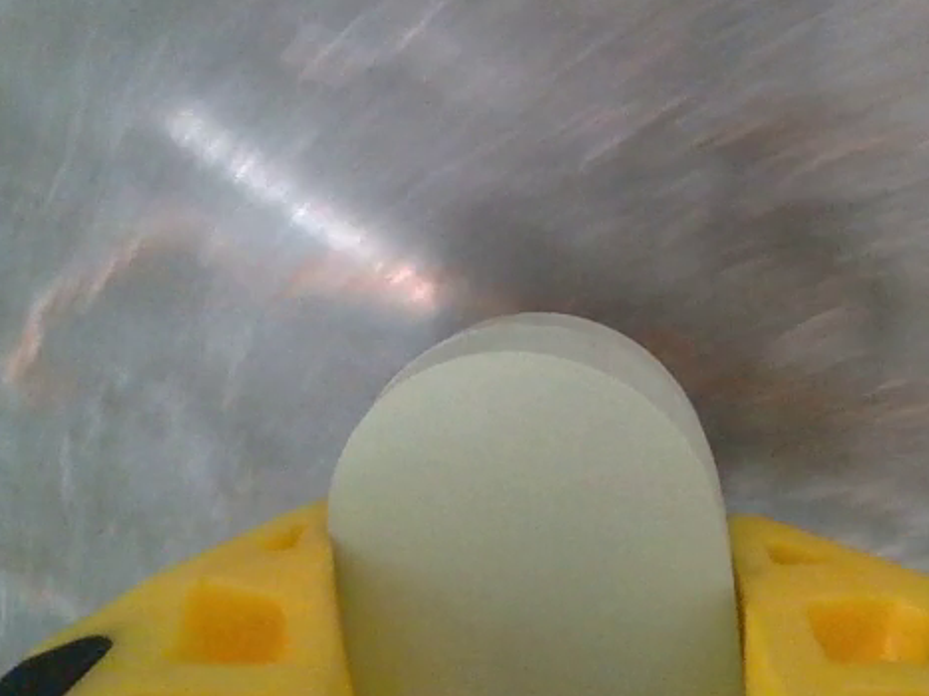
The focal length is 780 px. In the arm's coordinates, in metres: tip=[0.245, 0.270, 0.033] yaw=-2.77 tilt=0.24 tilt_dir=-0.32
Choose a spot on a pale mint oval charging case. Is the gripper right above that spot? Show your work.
Pale mint oval charging case: at (532, 545)
Going straight down, the gripper lands at: (562, 552)
Error right in the image ≈ 0.000 m
Error up in the image ≈ 0.013 m
Image right, in the arm's axes = (cos(yaw), sin(yaw)) = (cos(-2.77), sin(-2.77)) = (-0.932, -0.363)
Image up, in the arm's axes = (-sin(yaw), cos(yaw)) = (0.363, -0.932)
Move = error right * image right + error up * image up = 0.000 * (-0.932, -0.363) + 0.013 * (0.363, -0.932) = (0.005, -0.012) m
Target = tip + move = (0.245, 0.270) + (0.005, -0.012) = (0.250, 0.258) m
Distance to move = sqrt(0.005^2 + (-0.012)^2) = 0.013 m
Lined up (within 0.02 m)? 0.013 < 0.02, so yes
